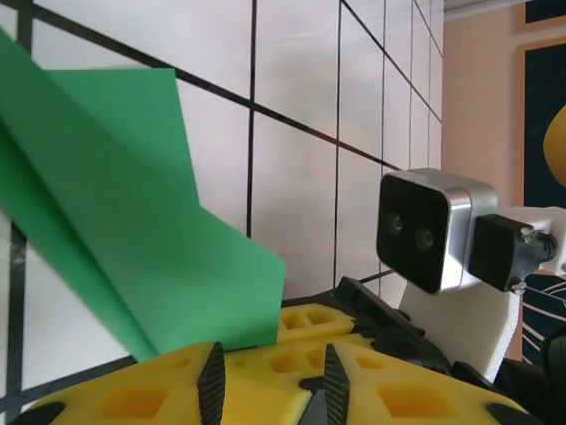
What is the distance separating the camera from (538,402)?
0.176 metres

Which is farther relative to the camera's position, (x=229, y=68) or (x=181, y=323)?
(x=229, y=68)

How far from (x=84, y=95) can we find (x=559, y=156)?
0.678 meters

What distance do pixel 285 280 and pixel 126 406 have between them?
0.145 meters

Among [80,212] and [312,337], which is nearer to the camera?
[80,212]

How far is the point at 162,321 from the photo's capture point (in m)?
0.125

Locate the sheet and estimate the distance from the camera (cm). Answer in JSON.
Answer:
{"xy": [131, 244], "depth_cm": 11.4}

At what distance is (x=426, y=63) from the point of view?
20.16 inches

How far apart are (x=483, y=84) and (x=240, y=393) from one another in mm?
676

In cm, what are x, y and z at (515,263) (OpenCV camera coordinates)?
(7.7, 1.7, 13.2)

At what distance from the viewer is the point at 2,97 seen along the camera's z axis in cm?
9.1

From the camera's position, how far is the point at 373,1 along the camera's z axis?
0.331 metres

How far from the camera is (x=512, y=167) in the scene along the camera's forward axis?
623 mm

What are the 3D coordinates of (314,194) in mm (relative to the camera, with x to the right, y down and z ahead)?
(19, -11, 240)

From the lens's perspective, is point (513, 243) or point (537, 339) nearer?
point (513, 243)

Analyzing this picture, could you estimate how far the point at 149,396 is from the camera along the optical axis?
71mm

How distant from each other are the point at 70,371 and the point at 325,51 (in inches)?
8.76

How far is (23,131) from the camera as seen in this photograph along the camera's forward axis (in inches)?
3.73
